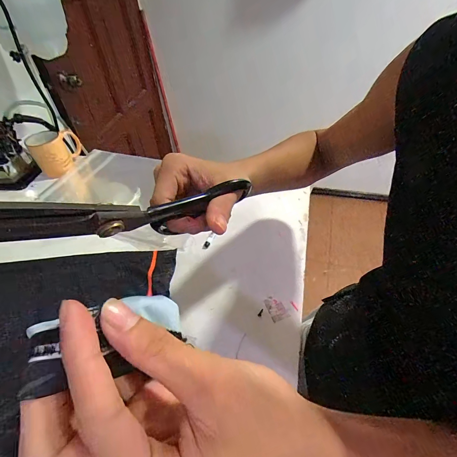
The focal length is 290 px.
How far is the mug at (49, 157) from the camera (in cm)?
77.1
